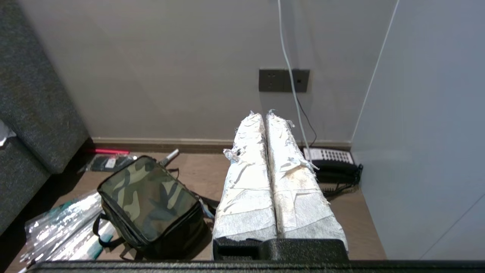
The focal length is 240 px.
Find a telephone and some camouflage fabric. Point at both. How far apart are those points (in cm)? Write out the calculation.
Telephone: pixel (339, 171), depth ≈ 96.7 cm
Camouflage fabric: pixel (154, 199), depth ≈ 73.8 cm
Difference across the image ≈ 65.8 cm
Depth difference = 96.7 − 73.8 = 22.9 cm
Distance = √(difference across the image² + depth difference²) = √(65.8² + 22.9²) = 69.7 cm
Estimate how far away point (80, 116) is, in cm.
101.9
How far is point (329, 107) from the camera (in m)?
0.960
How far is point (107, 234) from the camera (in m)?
0.825
